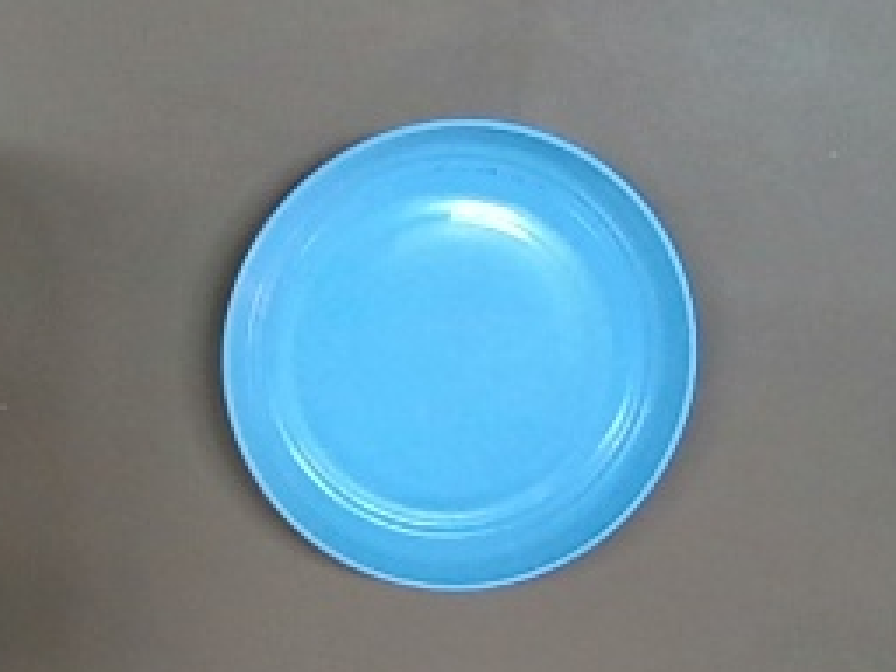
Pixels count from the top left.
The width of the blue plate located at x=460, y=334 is 197 mm.
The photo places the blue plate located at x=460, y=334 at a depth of 581 mm.
